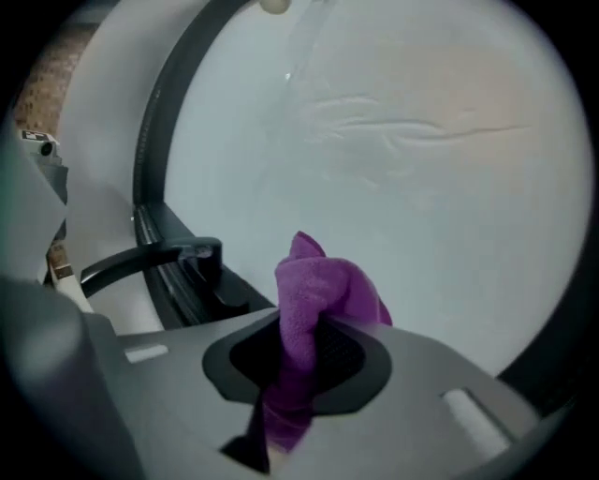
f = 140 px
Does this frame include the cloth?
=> yes
